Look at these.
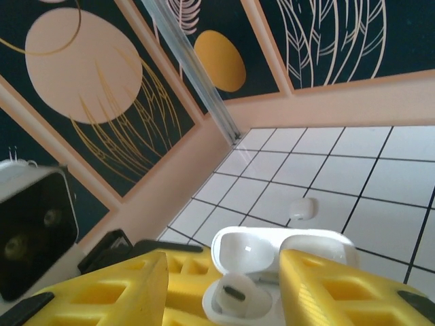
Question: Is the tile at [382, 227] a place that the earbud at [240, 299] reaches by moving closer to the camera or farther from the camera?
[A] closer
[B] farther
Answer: B

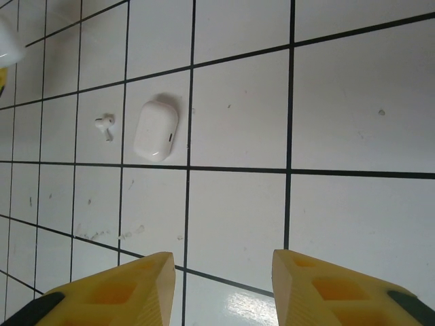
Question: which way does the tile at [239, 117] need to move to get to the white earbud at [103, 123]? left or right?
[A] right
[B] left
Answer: B

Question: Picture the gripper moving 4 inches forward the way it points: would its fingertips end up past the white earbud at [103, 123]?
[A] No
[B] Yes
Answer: A

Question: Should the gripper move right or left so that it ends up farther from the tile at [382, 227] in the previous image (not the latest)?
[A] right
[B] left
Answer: B

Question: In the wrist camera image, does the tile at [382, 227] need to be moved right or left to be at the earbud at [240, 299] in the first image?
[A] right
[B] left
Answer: B

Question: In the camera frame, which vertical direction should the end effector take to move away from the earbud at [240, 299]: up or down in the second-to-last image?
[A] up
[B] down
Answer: A

